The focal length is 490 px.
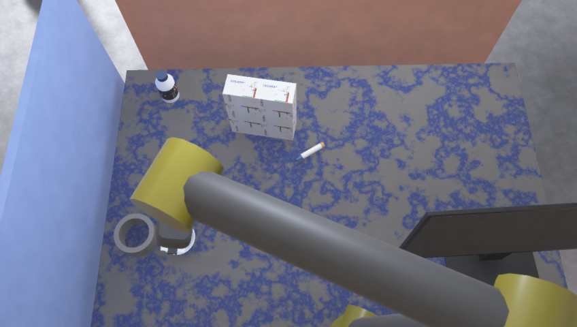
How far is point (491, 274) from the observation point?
1214mm

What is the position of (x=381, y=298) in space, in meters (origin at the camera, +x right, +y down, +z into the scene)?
(0.097, 0.141, 0.517)

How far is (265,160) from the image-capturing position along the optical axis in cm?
135.7

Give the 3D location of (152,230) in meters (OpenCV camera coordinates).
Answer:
(-0.339, 0.168, 1.232)

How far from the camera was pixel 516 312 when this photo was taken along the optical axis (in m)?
0.468

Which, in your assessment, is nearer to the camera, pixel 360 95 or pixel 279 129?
pixel 279 129

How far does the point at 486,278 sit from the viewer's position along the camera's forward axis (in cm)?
121.1

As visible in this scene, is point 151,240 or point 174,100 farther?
point 174,100

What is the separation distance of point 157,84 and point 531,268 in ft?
3.565

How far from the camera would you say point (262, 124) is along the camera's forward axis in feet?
4.334

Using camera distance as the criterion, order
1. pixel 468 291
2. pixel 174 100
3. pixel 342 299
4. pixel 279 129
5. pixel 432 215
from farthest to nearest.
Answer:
1. pixel 174 100
2. pixel 279 129
3. pixel 342 299
4. pixel 432 215
5. pixel 468 291

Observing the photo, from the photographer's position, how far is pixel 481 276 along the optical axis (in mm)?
1213

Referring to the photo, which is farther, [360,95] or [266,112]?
[360,95]

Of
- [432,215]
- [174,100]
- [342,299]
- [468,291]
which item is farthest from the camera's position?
[174,100]

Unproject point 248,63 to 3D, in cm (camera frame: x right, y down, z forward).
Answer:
(-13.9, -34.7, 171.7)

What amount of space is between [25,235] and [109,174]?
1.533 feet

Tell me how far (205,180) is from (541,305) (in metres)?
0.384

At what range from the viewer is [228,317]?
119.2 centimetres

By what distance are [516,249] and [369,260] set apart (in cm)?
71.0

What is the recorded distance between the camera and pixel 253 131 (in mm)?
1372

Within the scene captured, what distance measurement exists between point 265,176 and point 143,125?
38.4 centimetres

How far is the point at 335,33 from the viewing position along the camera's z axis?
5.164 ft

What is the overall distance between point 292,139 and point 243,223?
2.680 ft
